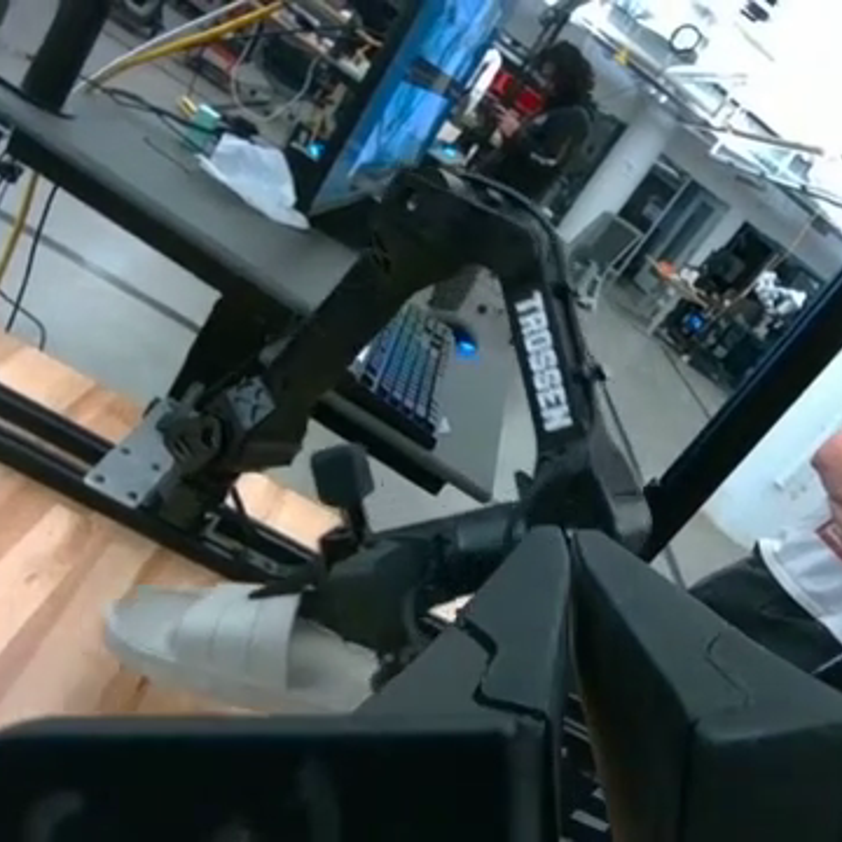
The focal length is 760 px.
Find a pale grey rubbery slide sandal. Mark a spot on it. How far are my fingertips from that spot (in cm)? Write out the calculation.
Where the fingertips would meet: at (570, 560), depth ≈ 11.0 cm
Pale grey rubbery slide sandal: at (221, 644), depth ≈ 50.2 cm
Ahead = object depth − fingertip depth = 50.2 − 11.0 = 39.2 cm
Right of the fingertips ≈ -19.6 cm
Down from the fingertips ≈ 12.5 cm
Straight-line distance = √(ahead² + right² + down²) = √(39.2² + (-19.6)² + 12.5²) = 45.6 cm
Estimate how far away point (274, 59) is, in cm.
353.6
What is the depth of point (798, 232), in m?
4.915
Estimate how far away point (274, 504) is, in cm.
81.3
